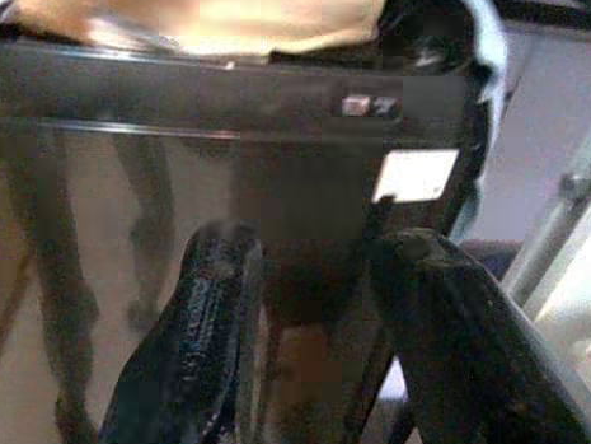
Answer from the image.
Q: Compute the depth of the spot at pixel (365, 65) in camera coordinates.
A: 33.0 cm
Q: please estimate depth for the spot at pixel (219, 367)
A: 6.1 cm
Q: Work out how far the spot at pixel (492, 286) is from the camera's viewpoint.
A: 7.5 cm
Q: Does the spot at pixel (482, 368) sit beyond the 9 cm mark from the camera? True or false?
A: false
